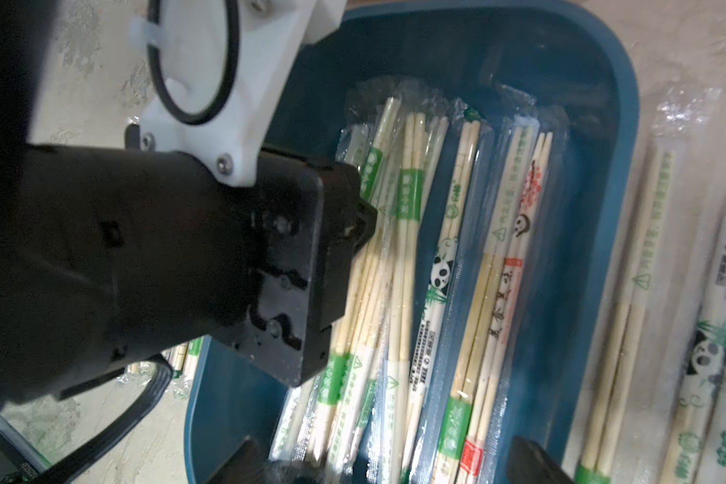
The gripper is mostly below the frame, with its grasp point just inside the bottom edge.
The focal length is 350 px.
From the camera, how far is the dark teal storage box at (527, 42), in cm? Digits only.
14.7
What is the lateral distance, with direction, from the gripper tips to the dark teal storage box, in cm? Digits only. Use signs: + is right.
5.7
In the wrist cam view, is the dark teal storage box up or down from where the gripper points, and by how much, in cm? Digits only. Positive means down.
-10.0
